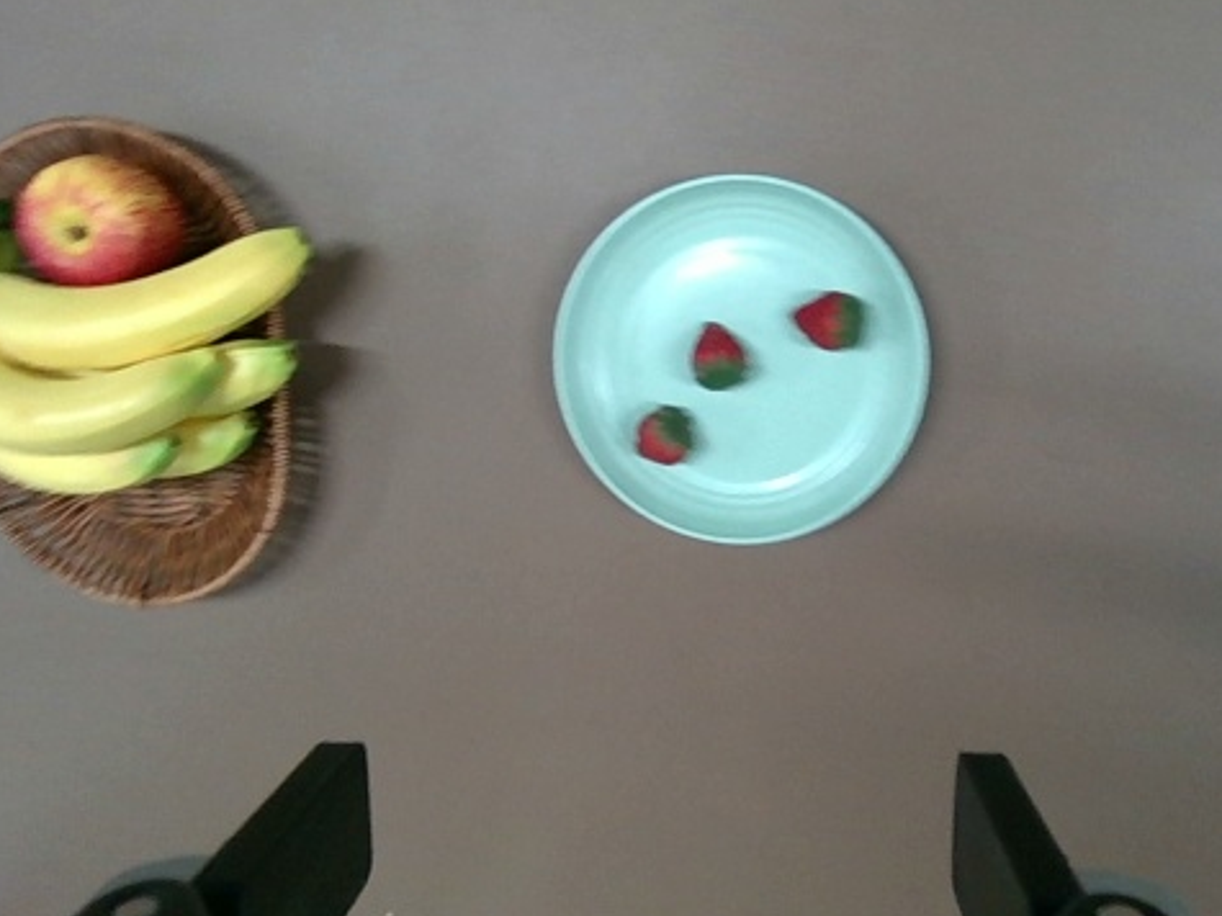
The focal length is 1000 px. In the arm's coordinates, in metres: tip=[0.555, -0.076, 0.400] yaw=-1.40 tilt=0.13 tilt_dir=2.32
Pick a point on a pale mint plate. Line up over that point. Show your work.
Pale mint plate: pixel (796, 446)
Spot straight below the gripper: (783, 431)
Offset right in the picture ~ 0.007 m
Offset up in the picture ~ -0.008 m
Picture right, in the arm's axes = (cos(yaw), sin(yaw)) = (cos(-1.40), sin(-1.40)) = (0.170, -0.985)
Picture up, in the arm's axes = (-sin(yaw), cos(yaw)) = (0.985, 0.170)
Move = offset right * picture right + offset up * picture up = 0.007 * (0.170, -0.985) + (-0.008) * (0.985, 0.170) = (-0.007, -0.008) m
New position = tip + move = (0.555, -0.076) + (-0.007, -0.008) = (0.548, -0.084) m
Distance to move = sqrt((-0.007)**2 + (-0.008)**2) = 0.011 m
Lined up before the move (within 0.02 m)? 0.011 < 0.02, so yes
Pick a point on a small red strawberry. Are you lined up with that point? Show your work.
Small red strawberry: pixel (834, 320)
Spot straight below the gripper: (783, 431)
Offset right in the picture ~ 0.029 m
Offset up in the picture ~ 0.063 m
Picture right, in the arm's axes = (cos(yaw), sin(yaw)) = (cos(-1.40), sin(-1.40)) = (0.170, -0.985)
Picture up, in the arm's axes = (-sin(yaw), cos(yaw)) = (0.985, 0.170)
Move = offset right * picture right + offset up * picture up = 0.029 * (0.170, -0.985) + 0.063 * (0.985, 0.170) = (0.067, -0.018) m
New position = tip + move = (0.555, -0.076) + (0.067, -0.018) = (0.622, -0.094) m
Distance to move = sqrt(0.067**2 + (-0.018)**2) = 0.069 m
Lined up (within 0.02 m)? 0.069 >= 0.02, so no
